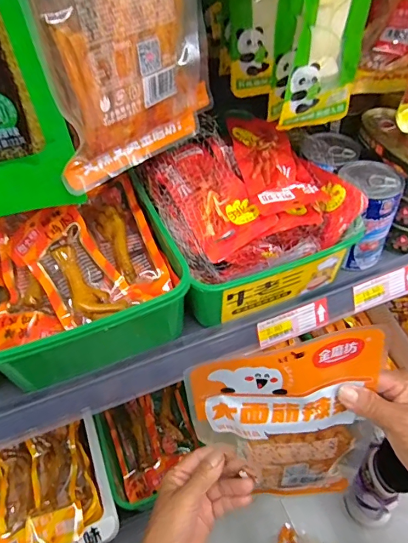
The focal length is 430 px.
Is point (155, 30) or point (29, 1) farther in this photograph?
point (155, 30)

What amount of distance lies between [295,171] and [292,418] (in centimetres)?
27.3

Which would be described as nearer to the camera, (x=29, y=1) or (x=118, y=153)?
(x=29, y=1)

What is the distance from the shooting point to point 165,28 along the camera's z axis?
1.156 feet

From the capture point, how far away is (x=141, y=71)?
348 millimetres

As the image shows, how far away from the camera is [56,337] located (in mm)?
374

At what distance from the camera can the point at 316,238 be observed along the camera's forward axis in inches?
18.25

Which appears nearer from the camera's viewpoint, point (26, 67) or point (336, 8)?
point (26, 67)

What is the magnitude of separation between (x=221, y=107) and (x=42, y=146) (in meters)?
0.334

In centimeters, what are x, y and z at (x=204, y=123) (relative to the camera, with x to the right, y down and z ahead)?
(0.1, -16.3, 47.1)

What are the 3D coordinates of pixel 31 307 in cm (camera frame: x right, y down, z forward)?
(-16.9, 3.6, 42.4)

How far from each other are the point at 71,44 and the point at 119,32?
0.044 metres

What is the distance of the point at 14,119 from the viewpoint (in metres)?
0.327

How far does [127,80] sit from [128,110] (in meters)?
0.023

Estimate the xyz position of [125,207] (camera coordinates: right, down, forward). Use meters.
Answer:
(-0.092, -0.075, 0.502)

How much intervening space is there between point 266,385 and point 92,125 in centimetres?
25.1

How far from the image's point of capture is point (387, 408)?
0.361 metres

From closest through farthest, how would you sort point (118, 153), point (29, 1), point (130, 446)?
point (29, 1) → point (118, 153) → point (130, 446)

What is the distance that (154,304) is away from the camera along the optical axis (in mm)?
401

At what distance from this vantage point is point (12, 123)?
328 millimetres

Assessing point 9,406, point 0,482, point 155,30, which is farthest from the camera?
point 0,482

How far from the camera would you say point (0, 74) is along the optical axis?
305 mm

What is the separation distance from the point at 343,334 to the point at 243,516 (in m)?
0.643
